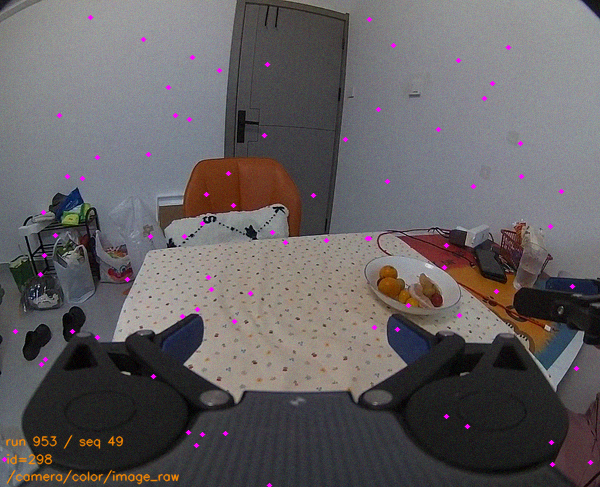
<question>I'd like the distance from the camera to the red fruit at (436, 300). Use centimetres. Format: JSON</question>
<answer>{"value_cm": 48.4}</answer>
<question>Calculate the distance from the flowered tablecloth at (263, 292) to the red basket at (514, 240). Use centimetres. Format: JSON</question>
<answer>{"value_cm": 78.7}</answer>
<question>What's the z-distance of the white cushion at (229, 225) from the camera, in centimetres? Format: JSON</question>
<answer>{"value_cm": 97.6}</answer>
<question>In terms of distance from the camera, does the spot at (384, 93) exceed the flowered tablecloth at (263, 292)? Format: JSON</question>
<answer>{"value": true}</answer>
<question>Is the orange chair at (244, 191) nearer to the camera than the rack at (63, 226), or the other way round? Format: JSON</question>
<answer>{"value": "orange chair"}</answer>
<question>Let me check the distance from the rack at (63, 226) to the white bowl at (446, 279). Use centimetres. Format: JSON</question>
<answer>{"value_cm": 211.7}</answer>
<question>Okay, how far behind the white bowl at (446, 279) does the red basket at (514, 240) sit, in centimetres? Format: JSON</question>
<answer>{"value_cm": 15.4}</answer>
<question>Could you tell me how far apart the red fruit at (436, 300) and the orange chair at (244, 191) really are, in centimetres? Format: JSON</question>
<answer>{"value_cm": 85.9}</answer>
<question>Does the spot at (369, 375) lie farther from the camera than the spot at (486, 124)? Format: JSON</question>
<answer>{"value": false}</answer>
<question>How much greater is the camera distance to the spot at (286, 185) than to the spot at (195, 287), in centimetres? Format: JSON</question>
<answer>{"value_cm": 60.5}</answer>
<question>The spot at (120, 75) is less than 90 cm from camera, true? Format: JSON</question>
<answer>{"value": false}</answer>
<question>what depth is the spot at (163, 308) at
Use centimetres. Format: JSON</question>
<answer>{"value_cm": 44.1}</answer>
